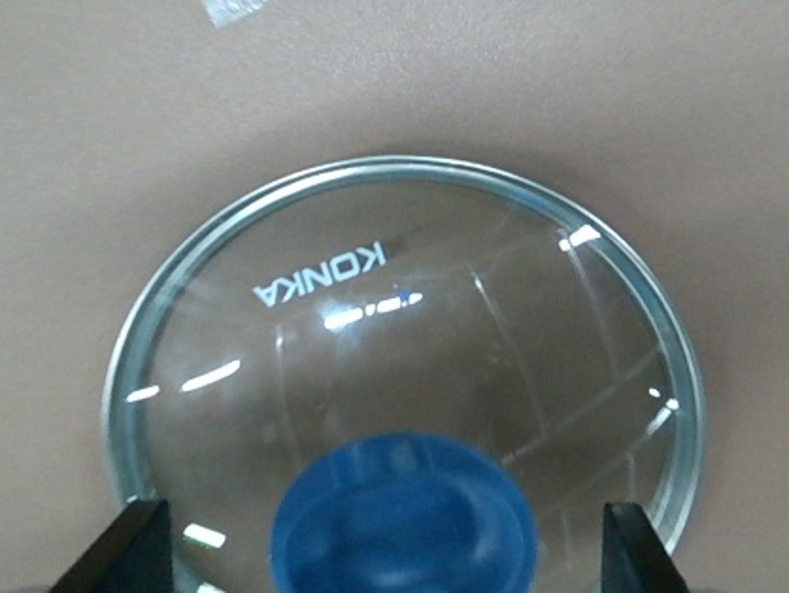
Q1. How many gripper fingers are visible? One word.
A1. Two

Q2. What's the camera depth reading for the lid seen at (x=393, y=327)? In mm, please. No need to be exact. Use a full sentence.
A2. The depth of the lid seen at (x=393, y=327) is 212mm.

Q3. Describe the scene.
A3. A round, clear lid with a blue knob and the upside-down brand name KONKA lies on a plain brownish-grey surface. Bright light reflections show on the lid, and two dark gripper fingers are visible at the bottom of the view. A small piece of something shiny and translucent is at the top edge.

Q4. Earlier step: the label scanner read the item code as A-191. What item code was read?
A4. A-191

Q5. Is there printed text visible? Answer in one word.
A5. Yes

